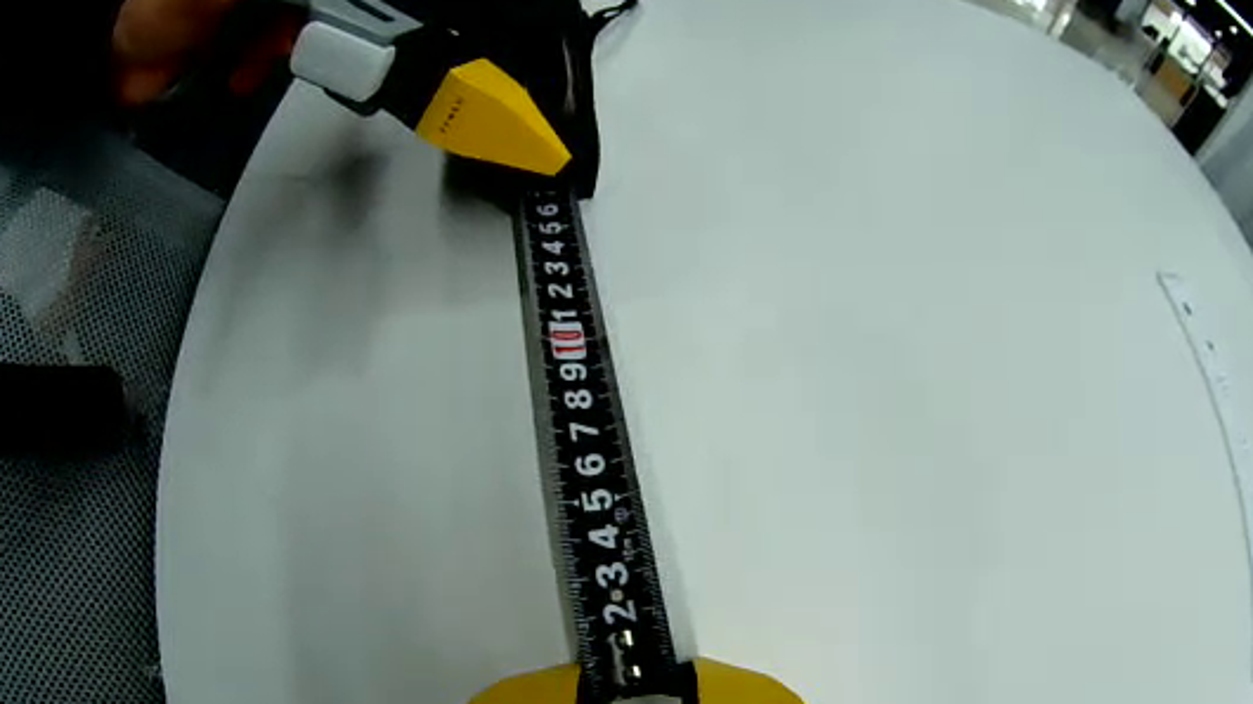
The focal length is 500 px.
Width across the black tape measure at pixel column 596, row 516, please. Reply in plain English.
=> That'd be about 2.2 centimeters.
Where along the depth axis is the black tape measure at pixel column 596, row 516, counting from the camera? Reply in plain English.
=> The black tape measure at pixel column 596, row 516 sits about 11.9 centimeters away.
